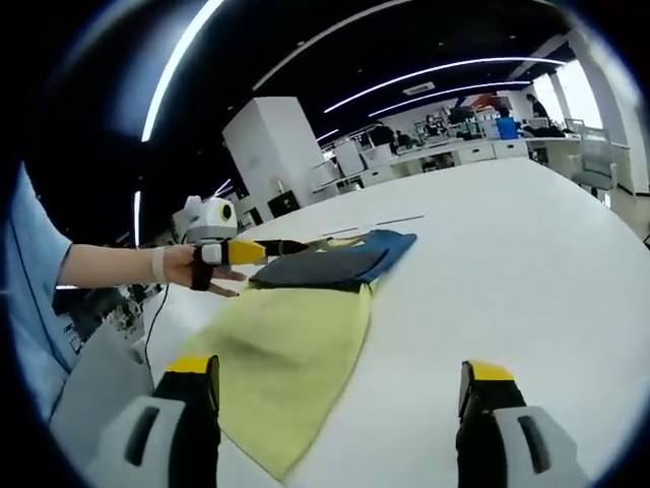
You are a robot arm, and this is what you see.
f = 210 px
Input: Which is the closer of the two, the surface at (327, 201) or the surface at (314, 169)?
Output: The surface at (327, 201)
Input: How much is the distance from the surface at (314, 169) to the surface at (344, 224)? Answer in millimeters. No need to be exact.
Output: 2347 mm
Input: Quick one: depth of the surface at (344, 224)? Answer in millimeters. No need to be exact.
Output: 613 mm
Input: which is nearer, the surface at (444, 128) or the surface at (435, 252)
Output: The surface at (435, 252)
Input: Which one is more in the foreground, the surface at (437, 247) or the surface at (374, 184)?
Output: The surface at (437, 247)
